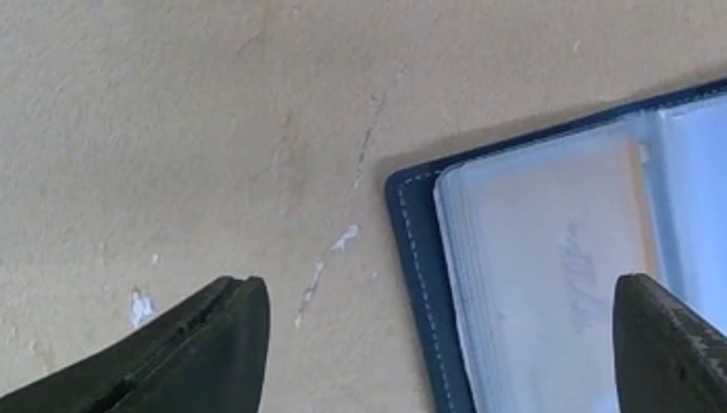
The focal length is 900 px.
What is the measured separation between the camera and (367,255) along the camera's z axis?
0.246 metres

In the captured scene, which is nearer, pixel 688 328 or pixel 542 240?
pixel 688 328

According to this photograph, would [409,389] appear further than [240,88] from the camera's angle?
Yes

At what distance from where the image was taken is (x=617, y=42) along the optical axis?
260 millimetres

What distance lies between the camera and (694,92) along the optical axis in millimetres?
262

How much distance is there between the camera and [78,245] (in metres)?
0.227

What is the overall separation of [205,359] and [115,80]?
124 mm

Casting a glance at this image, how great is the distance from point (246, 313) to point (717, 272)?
179mm

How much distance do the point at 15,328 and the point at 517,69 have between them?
14.5 cm

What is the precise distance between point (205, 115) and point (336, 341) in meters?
0.069

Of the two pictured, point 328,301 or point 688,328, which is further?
point 328,301

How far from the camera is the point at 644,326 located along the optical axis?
4.70 inches

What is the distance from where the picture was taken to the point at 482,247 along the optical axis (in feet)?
0.800

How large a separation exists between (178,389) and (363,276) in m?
0.141

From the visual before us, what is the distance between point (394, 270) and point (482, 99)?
54 millimetres

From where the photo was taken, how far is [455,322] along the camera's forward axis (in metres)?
0.248

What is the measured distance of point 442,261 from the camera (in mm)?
245

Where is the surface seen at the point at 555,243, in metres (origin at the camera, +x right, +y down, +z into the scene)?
(0.055, 0.010, 0.250)

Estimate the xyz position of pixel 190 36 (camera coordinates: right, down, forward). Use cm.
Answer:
(-4.2, -4.2, 22.8)

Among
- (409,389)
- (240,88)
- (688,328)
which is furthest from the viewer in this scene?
(409,389)

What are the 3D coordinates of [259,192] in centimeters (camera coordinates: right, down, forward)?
(-2.6, -0.4, 23.7)

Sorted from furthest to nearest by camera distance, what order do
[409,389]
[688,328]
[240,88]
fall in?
[409,389], [240,88], [688,328]

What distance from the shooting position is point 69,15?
0.220 meters
